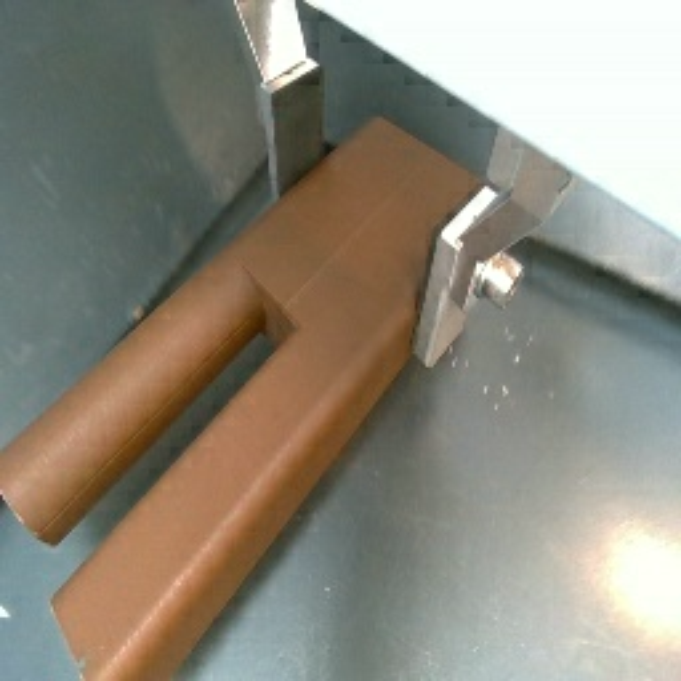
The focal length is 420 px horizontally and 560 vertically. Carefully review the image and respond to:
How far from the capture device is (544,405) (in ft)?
0.49

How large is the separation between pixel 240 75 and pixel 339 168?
68mm

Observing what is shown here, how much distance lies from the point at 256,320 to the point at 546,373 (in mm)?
110

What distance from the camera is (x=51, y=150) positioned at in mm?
146

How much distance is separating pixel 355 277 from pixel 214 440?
61 millimetres

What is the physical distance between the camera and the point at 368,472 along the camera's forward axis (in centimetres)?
14.0

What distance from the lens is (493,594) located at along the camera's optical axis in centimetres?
12.3

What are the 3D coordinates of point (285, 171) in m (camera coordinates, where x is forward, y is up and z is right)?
(0.166, 0.051, -0.019)

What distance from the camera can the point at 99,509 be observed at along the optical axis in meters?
0.14

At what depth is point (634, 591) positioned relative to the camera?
0.12 metres

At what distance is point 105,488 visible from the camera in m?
0.13

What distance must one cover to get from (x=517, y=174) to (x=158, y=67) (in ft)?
0.48

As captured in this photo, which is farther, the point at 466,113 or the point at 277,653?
the point at 466,113

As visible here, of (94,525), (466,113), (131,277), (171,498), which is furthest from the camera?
(466,113)

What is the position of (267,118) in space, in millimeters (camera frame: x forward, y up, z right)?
(155, 63, -24)

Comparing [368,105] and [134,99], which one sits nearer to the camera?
[134,99]

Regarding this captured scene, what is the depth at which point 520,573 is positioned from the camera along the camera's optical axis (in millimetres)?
125

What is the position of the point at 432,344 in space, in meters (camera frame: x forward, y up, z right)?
(0.137, 0.000, 0.033)

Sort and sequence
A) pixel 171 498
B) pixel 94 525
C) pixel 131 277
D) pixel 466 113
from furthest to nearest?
pixel 466 113, pixel 131 277, pixel 94 525, pixel 171 498

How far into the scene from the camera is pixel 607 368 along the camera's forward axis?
0.16m

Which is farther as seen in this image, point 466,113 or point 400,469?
point 466,113

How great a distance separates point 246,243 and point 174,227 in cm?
4.2

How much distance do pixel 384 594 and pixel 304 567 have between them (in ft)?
0.08
